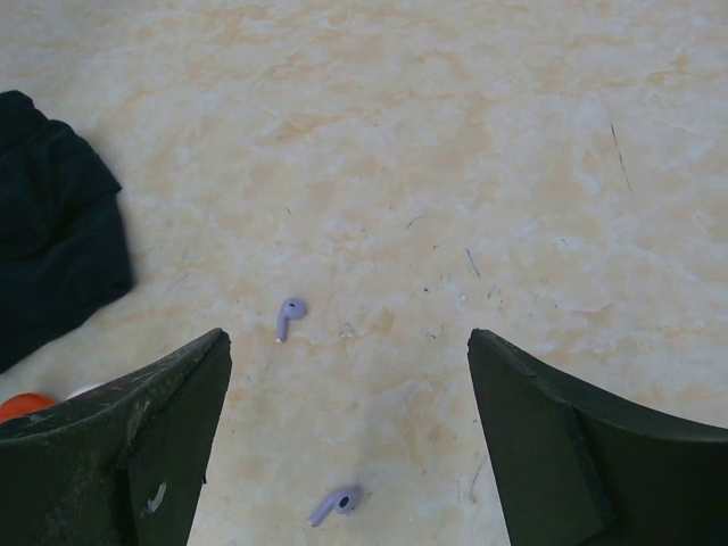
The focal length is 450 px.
[request] Relative to the lavender earbud at pixel (x=294, y=307), which way, left or right in the camera view, is the gripper's sideways misalignment?
[reply] Right.
[request] Would shifting the gripper to the left, as the camera sees it, shrink its sideways misalignment with the lavender earbud at pixel (x=294, y=307)?
[reply] Yes.
